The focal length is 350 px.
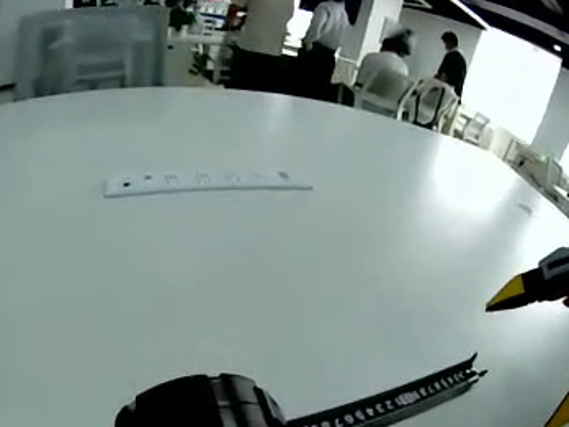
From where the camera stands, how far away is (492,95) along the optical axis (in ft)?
14.219

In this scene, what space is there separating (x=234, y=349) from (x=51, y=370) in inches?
5.47

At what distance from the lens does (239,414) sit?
13.4 cm

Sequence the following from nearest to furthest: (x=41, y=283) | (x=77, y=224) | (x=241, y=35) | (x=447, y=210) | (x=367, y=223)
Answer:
(x=41, y=283), (x=77, y=224), (x=367, y=223), (x=447, y=210), (x=241, y=35)

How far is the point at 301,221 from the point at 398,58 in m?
2.944

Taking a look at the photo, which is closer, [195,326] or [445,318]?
[195,326]

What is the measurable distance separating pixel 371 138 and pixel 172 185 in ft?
1.913

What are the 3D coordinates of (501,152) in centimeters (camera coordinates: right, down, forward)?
(313.4, -107.1, 434.6)

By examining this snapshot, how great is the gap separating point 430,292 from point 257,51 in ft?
9.256

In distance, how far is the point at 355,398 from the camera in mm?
233

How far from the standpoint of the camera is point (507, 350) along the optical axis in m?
0.331

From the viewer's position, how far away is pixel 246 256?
340mm

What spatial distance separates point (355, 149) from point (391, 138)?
0.254 meters

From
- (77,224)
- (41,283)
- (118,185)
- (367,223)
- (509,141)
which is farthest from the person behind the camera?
(509,141)

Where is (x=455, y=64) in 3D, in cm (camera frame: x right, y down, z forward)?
(182.7, -169.9, 319.7)

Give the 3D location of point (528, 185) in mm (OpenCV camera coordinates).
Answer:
(1065, -195, 1257)

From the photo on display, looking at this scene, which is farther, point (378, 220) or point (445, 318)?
point (378, 220)

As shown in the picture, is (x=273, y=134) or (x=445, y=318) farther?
(x=273, y=134)

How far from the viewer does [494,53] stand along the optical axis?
13.776 ft

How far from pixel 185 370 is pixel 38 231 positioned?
22.4 cm

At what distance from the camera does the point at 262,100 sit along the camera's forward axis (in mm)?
897

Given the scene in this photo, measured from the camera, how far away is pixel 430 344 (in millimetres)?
305

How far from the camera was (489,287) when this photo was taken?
433mm
